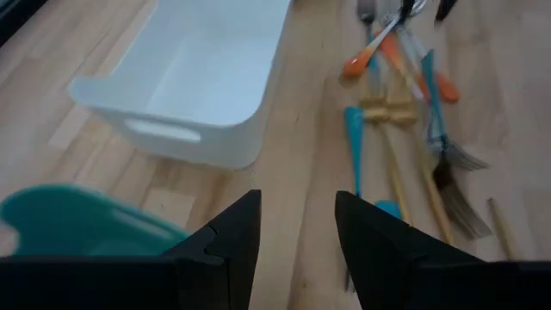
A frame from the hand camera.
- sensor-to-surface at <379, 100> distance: 29 centimeters.
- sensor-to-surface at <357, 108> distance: 28 centimeters.
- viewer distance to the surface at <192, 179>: 25 centimeters.
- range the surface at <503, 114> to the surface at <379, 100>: 13 centimeters.
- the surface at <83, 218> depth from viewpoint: 18 centimeters.
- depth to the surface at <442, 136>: 27 centimeters.
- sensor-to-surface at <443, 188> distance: 24 centimeters.
